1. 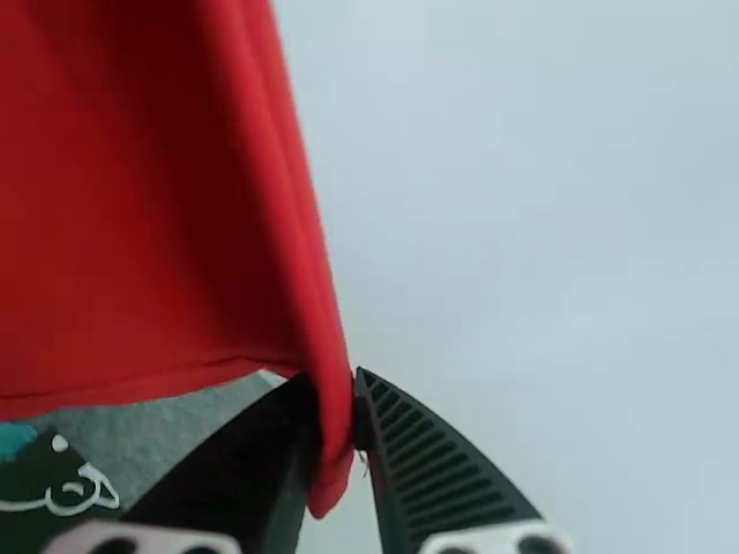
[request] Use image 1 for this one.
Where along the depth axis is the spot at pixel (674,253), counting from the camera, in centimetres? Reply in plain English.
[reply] 43.1cm from the camera.
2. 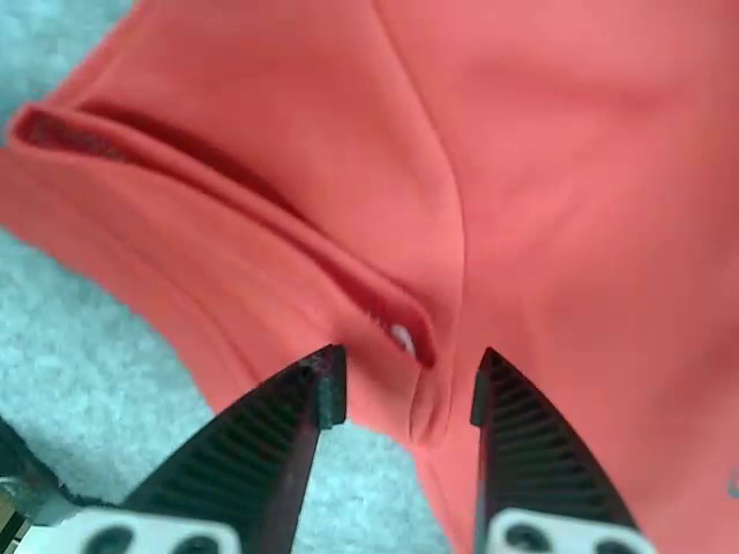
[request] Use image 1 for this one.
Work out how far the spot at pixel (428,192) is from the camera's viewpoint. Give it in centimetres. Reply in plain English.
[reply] Around 45.0cm.
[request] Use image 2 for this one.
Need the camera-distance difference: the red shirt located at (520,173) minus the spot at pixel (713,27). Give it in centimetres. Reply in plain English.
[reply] by 2.2cm
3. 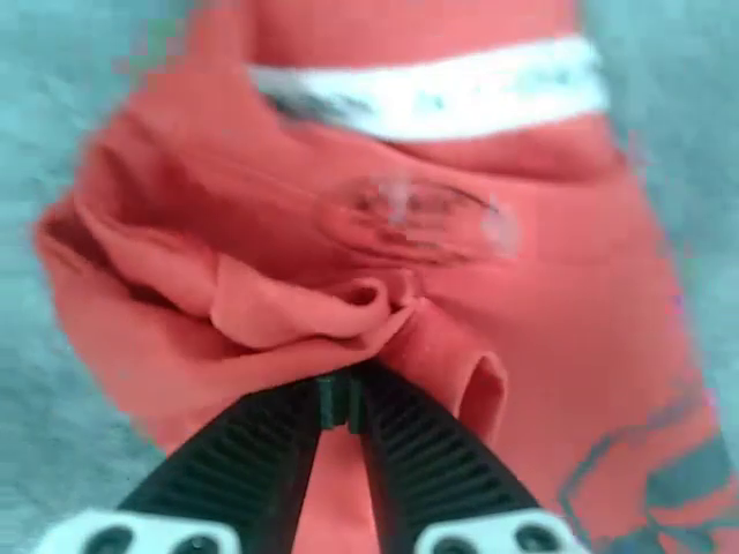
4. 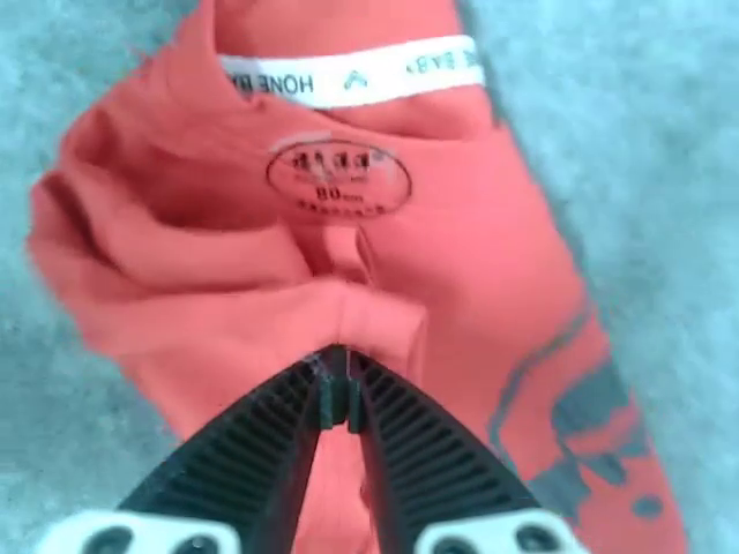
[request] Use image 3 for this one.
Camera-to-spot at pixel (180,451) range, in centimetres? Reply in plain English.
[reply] About 9.0cm from the camera.
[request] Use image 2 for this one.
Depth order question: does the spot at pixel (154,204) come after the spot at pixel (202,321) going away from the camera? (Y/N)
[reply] N
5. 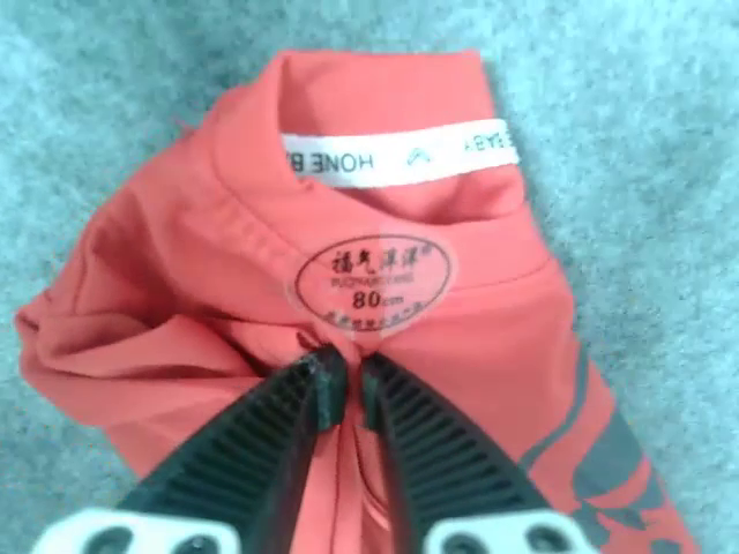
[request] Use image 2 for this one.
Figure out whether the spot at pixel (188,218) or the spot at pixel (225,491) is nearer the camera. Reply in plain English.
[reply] The nearer one is the spot at pixel (225,491).
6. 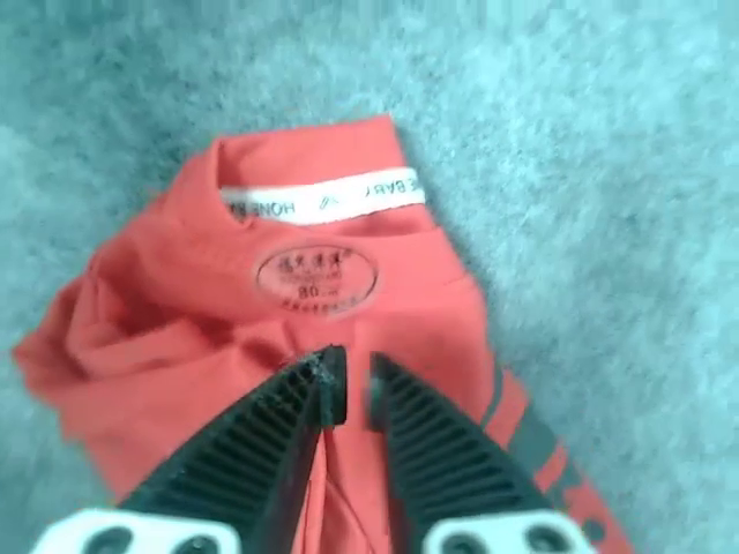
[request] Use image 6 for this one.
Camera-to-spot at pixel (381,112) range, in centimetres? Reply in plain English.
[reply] The spot at pixel (381,112) sits about 15.7cm away.
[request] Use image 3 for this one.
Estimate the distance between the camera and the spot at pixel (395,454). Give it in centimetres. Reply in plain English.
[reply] Approximately 9.5cm.
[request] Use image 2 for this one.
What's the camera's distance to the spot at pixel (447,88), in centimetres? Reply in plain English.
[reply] It's about 10.6cm away.
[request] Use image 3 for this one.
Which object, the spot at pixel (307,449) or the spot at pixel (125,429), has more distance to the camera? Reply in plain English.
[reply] The spot at pixel (125,429), it's more distant.
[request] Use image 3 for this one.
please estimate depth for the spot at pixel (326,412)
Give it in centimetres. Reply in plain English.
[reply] 11.9cm, roughly.
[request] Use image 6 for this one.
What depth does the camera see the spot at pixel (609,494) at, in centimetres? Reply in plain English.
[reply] Its depth is about 19.4cm.
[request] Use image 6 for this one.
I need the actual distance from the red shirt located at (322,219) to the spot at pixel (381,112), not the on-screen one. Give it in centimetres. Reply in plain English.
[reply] It's about 4.0cm.
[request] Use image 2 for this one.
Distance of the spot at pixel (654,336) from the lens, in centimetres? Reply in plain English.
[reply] It's roughly 13.8cm from the lens.
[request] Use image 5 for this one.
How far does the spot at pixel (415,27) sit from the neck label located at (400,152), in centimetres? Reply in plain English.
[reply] About 3.0cm.
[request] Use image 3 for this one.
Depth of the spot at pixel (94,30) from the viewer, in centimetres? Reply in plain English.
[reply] It's about 9.4cm away.
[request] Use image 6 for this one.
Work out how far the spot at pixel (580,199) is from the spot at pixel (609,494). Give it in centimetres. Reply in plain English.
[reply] roughly 11.1cm
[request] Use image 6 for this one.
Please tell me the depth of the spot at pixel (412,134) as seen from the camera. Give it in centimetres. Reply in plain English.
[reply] The spot at pixel (412,134) sits about 15.9cm away.
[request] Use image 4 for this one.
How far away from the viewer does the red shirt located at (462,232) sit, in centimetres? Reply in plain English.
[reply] Looks like 12.9cm.
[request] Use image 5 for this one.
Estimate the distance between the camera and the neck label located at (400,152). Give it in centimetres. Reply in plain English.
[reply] That's 11.8cm.
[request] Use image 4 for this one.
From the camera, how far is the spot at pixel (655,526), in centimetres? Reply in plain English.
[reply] I'd say 17.2cm.
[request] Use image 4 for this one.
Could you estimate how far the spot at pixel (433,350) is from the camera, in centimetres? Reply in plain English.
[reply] The camera is 14.5cm from the spot at pixel (433,350).
